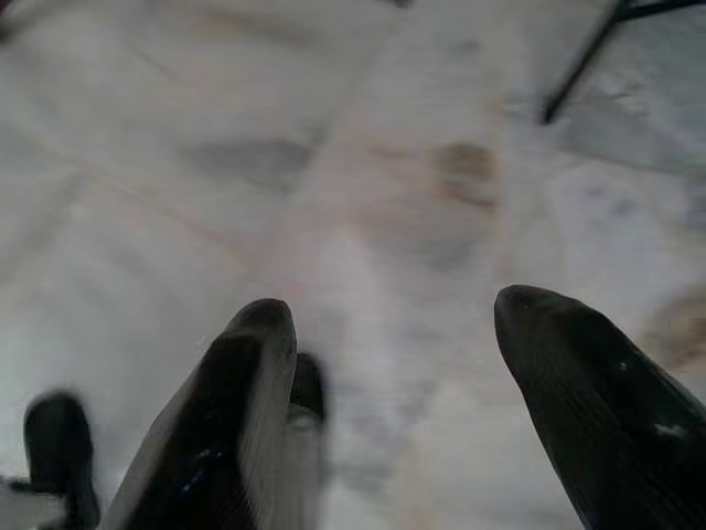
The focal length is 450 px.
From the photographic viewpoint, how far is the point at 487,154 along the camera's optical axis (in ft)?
2.453

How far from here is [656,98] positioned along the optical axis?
80.1cm

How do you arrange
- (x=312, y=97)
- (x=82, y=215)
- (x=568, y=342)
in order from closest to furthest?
(x=568, y=342) < (x=82, y=215) < (x=312, y=97)

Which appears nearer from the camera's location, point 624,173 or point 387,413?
point 387,413

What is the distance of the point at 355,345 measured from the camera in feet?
2.097

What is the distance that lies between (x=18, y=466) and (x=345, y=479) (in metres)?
0.426

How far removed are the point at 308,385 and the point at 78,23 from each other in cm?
74.3

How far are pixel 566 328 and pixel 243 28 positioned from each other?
86.4cm

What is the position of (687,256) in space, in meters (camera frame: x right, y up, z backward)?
(0.586, 0.008, -0.779)

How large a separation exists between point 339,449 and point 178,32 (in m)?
0.748

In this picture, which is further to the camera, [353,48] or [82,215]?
[353,48]

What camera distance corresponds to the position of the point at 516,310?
0.091m

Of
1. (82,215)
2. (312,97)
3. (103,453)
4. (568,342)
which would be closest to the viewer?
(568,342)

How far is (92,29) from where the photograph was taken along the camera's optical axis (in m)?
0.779

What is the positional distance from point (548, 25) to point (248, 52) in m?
0.539

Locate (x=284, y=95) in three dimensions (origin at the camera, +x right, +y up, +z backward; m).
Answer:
(-0.121, 0.286, -0.766)

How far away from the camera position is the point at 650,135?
793mm

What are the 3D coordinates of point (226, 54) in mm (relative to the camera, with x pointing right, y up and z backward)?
(-225, 364, -782)

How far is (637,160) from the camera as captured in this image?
0.785 meters

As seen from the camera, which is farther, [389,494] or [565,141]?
[565,141]

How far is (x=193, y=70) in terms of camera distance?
0.777 meters

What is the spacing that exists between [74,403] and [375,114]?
2.035ft

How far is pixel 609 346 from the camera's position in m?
0.068
